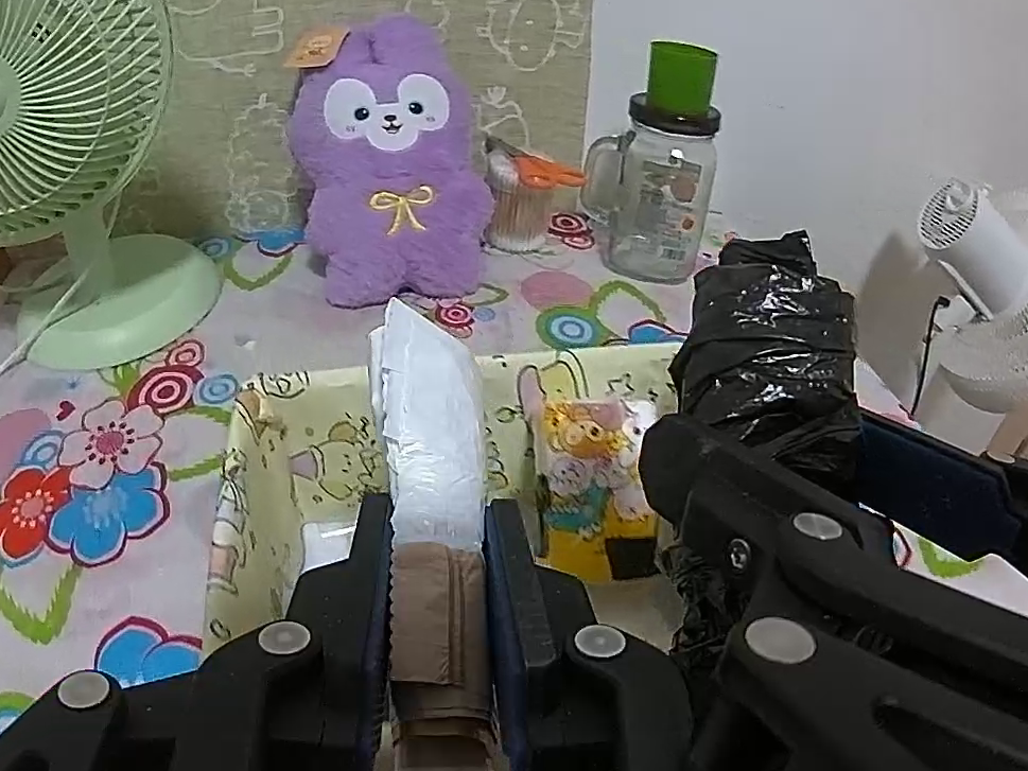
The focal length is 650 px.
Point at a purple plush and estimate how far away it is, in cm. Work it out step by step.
Pixel: (388, 177)
Opposite edges: (303, 174), (473, 148)
Apparent size = sqrt((473 - 303)^2 + (174 - 148)^2) = 172 px
Actual size ≈ 12.7 cm
Distance from the camera = focal length * actual size / apparent size = 650 * 12.7 / 172 = 48.0 cm
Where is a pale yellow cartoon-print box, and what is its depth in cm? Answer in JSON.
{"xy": [256, 442], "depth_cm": 24.4}
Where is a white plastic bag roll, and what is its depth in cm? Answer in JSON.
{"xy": [431, 432], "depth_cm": 12.0}
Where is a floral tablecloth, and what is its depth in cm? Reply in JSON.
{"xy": [54, 495], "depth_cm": 32.5}
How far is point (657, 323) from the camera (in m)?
0.46
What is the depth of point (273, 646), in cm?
7.2
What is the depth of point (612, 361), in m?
0.28
